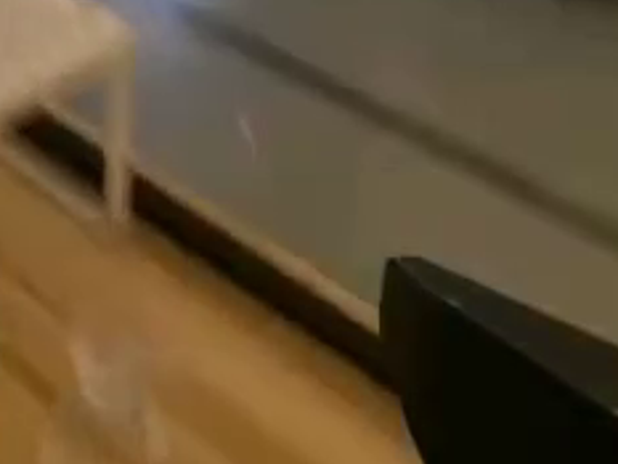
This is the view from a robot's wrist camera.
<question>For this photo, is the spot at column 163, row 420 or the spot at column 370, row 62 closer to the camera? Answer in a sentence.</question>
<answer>Of the spot at column 163, row 420 and the spot at column 370, row 62, the camera is closer to the spot at column 163, row 420.</answer>
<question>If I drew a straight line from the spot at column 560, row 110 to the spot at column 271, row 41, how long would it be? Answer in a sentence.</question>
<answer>The distance separating the spot at column 560, row 110 and the spot at column 271, row 41 is roughly 2.5 ft.</answer>
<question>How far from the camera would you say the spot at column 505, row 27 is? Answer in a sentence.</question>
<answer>The spot at column 505, row 27 is at a depth of 8.5 ft.</answer>
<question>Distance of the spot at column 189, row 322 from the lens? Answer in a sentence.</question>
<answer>The spot at column 189, row 322 appears at a camera distance of 1.7 ft.</answer>
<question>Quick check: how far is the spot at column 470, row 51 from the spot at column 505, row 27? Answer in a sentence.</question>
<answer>As the crow flies, the spot at column 470, row 51 to the spot at column 505, row 27 is 0.6 ft.</answer>
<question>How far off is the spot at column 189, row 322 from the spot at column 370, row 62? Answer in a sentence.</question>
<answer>The distance separating the spot at column 370, row 62 and the spot at column 189, row 322 is roughly 6.3 ft.</answer>
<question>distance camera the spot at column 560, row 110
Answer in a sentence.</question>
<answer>The range from the camera to the spot at column 560, row 110 is 7.6 ft.</answer>
